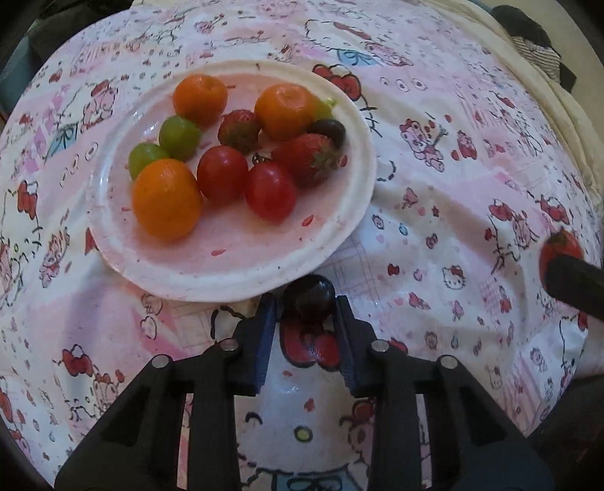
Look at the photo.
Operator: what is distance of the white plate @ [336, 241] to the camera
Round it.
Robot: Approx. 11 centimeters
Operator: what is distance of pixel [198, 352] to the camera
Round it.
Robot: Approx. 11 centimeters
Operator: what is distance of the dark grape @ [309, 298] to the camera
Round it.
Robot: Approx. 11 centimeters
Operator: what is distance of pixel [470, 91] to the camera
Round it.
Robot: Approx. 19 centimeters
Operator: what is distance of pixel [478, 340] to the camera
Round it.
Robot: Approx. 11 centimeters
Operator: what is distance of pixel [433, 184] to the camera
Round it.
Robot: Approx. 14 centimeters
